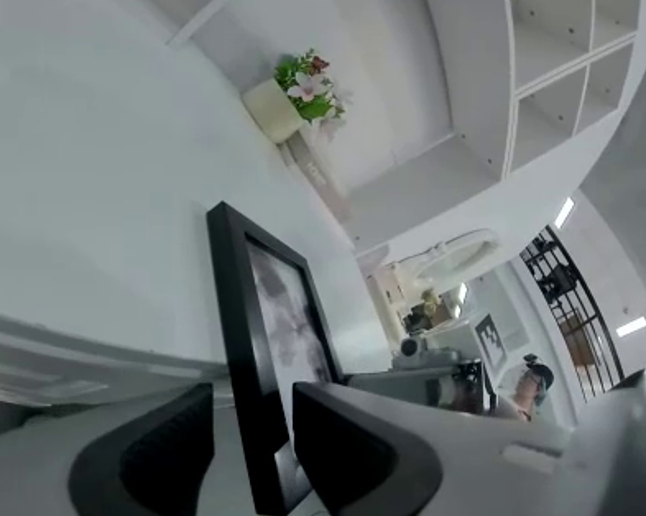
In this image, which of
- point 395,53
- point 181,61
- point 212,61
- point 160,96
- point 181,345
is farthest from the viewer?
point 395,53

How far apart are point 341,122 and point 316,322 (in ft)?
1.30

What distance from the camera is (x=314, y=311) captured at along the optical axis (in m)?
0.18

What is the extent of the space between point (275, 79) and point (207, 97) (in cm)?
23.7

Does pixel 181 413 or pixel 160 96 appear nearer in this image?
pixel 181 413

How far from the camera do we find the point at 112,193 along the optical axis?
82 millimetres

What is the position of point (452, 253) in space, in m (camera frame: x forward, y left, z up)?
(1.738, -0.913, 0.032)

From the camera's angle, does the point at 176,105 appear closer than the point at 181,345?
No

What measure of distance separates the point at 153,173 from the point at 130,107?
59 millimetres

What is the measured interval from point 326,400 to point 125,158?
146mm

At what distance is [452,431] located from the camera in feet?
0.18

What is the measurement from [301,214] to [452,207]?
1.893 feet

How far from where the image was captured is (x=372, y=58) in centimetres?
55.6

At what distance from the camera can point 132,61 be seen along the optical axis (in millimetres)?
136

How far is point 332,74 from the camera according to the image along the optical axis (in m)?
0.56

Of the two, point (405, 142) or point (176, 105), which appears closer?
point (176, 105)

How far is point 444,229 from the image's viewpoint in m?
1.43

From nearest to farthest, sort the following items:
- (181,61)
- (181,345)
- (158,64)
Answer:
(181,345) < (158,64) < (181,61)

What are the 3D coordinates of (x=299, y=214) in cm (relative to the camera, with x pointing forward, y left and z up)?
(38.2, 3.4, 6.8)

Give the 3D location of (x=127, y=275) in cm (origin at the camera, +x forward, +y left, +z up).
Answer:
(7.6, 7.4, -0.6)

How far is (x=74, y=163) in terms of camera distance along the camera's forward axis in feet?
0.22

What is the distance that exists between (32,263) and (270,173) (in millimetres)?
327

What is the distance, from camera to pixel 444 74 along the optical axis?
2.122 ft
